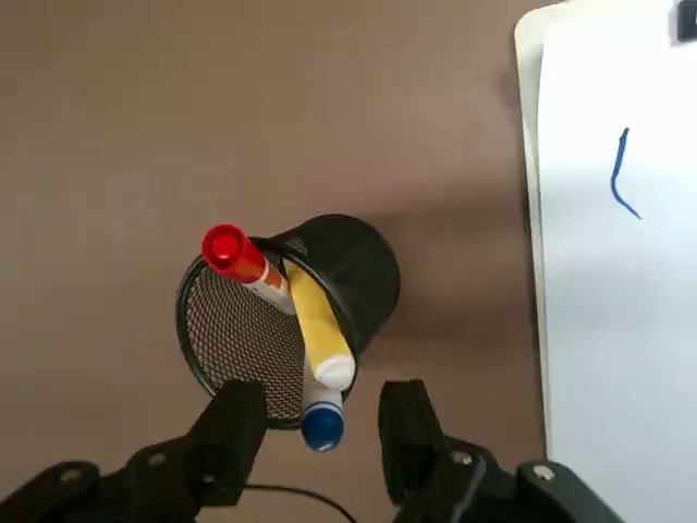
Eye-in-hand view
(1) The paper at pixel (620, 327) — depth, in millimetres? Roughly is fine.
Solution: approximately 221 millimetres
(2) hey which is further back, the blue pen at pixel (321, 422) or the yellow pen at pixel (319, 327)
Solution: the yellow pen
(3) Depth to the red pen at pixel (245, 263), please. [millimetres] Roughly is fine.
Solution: approximately 146 millimetres
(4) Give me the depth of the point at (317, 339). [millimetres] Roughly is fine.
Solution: approximately 165 millimetres
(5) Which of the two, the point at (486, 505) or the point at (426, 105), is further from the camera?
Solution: the point at (426, 105)
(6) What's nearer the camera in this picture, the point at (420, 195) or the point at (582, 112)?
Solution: the point at (582, 112)
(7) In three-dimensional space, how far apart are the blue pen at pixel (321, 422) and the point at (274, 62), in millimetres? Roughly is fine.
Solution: approximately 203 millimetres
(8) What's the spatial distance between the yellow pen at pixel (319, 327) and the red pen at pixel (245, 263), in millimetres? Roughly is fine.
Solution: approximately 43 millimetres
